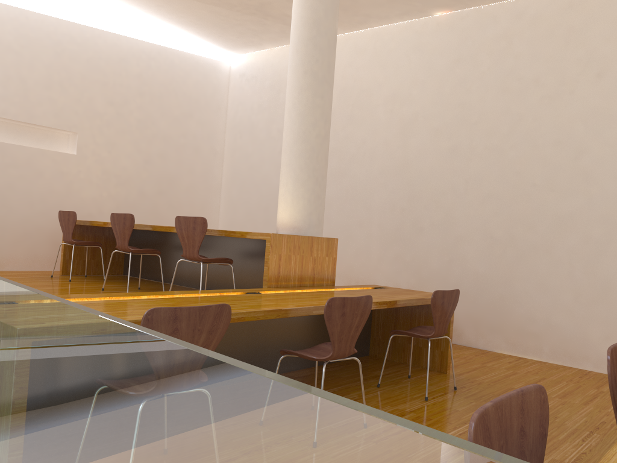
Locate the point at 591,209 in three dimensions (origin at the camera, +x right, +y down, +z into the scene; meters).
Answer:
(2.49, -0.19, 4.70)

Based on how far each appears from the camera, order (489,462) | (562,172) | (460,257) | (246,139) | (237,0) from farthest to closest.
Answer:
(246,139) > (237,0) > (460,257) > (562,172) > (489,462)

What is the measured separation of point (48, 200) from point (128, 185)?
3.34ft

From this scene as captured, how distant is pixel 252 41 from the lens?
7.26 metres

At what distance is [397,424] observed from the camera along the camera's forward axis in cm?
58

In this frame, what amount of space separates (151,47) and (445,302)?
544 cm

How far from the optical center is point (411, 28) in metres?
6.01

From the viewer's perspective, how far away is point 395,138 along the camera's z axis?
6064mm

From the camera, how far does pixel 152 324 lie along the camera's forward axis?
1801 millimetres

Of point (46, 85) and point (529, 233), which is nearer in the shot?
point (529, 233)

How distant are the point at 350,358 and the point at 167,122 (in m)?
5.42

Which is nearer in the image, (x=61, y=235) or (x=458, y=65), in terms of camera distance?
(x=458, y=65)

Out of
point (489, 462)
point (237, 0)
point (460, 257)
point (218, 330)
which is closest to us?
point (489, 462)

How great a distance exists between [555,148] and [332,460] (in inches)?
195

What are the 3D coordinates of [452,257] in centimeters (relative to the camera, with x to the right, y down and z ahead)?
(149, 27, 553)

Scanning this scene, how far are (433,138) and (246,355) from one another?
3381mm

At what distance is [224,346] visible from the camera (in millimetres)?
3362

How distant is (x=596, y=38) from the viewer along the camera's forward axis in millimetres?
4752

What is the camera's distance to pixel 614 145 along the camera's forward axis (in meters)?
4.61

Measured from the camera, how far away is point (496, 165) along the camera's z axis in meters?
5.28

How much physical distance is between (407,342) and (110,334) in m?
3.56

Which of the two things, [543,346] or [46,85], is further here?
[46,85]

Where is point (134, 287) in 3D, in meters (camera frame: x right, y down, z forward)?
(-1.68, 0.54, 5.16)
